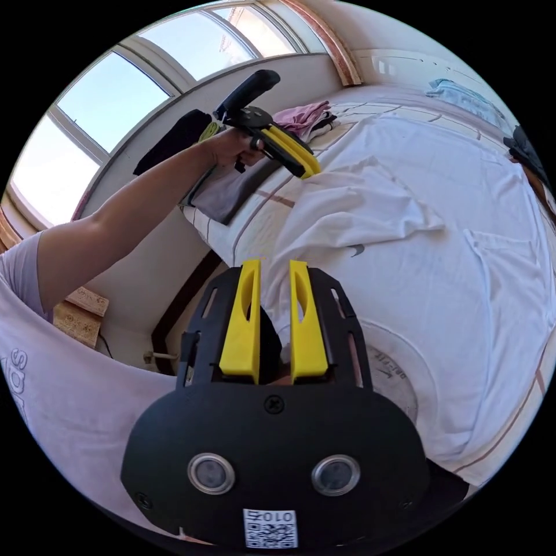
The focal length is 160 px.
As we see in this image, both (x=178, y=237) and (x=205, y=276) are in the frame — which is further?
(x=205, y=276)

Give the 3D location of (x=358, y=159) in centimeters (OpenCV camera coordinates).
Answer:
(15.3, -23.8, 23.5)

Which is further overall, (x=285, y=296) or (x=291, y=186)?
(x=291, y=186)

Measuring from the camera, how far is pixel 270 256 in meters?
0.24

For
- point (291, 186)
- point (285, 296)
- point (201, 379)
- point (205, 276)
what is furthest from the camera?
point (205, 276)

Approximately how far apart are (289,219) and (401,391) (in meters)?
0.25

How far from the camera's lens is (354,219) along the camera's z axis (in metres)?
0.18

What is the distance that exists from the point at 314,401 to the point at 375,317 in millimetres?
124

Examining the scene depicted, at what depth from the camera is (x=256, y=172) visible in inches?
12.62

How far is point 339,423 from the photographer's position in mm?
38

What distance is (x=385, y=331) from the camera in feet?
0.42

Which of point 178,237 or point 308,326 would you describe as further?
point 178,237

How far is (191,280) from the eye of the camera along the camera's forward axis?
1.17 m

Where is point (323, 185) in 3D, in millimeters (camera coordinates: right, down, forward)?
(71, -157, 227)

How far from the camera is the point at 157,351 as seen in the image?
3.624 ft

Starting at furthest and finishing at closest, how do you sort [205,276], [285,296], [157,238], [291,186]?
1. [205,276]
2. [157,238]
3. [291,186]
4. [285,296]

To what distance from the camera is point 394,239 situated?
0.15 meters

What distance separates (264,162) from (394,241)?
1.112ft

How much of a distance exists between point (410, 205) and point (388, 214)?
4.0cm

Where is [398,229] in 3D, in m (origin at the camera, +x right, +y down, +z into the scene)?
(0.135, -0.061, 0.147)

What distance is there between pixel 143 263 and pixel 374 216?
1256mm

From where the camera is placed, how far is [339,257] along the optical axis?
178 mm

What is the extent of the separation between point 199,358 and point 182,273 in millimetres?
1257
